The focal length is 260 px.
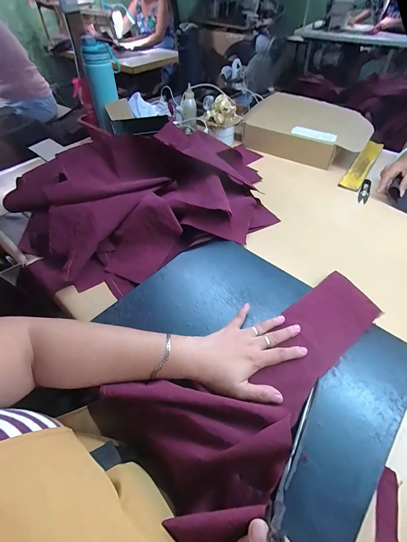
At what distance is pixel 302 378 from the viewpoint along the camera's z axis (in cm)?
35.7

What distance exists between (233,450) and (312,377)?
148 mm

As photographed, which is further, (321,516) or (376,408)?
(376,408)

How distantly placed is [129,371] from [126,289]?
7.58 inches

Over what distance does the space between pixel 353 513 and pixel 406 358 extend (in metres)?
0.20

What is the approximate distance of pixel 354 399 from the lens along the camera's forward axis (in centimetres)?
33.9

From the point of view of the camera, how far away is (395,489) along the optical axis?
11.75 inches

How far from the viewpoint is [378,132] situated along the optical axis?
1.51m

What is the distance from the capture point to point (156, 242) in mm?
499

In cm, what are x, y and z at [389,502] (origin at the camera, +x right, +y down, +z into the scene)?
(20.6, 25.7, 29.2)

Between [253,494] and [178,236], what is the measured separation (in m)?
0.39

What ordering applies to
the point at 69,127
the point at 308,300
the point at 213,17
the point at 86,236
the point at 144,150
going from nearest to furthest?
the point at 308,300 → the point at 86,236 → the point at 144,150 → the point at 69,127 → the point at 213,17

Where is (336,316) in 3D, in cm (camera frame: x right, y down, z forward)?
(20.3, 6.9, 40.4)

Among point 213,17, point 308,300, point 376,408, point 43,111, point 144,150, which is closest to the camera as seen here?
point 376,408

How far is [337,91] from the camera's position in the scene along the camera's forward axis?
1853 mm

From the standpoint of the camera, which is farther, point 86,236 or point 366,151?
point 366,151

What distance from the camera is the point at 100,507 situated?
0.20 meters

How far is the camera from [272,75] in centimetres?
104.5

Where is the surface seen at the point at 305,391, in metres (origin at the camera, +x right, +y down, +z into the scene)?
(0.134, 0.159, 0.347)

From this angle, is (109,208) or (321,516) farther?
(109,208)

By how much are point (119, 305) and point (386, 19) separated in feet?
8.38

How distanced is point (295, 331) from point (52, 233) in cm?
46.4

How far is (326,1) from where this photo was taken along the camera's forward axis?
175.3 cm
